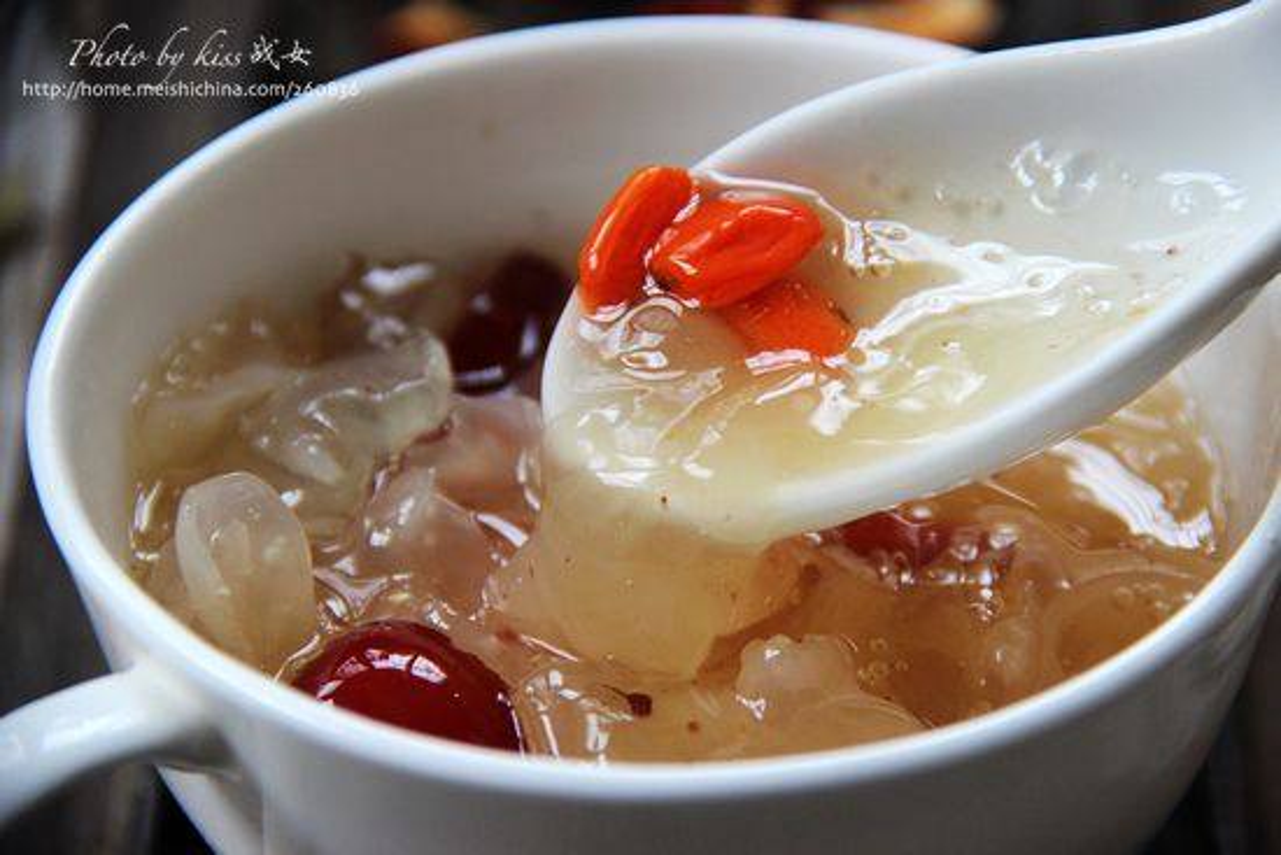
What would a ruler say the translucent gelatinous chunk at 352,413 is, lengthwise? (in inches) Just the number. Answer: 0.7
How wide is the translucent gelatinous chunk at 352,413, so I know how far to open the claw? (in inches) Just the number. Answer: 0.4
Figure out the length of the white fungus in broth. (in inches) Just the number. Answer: 3.4
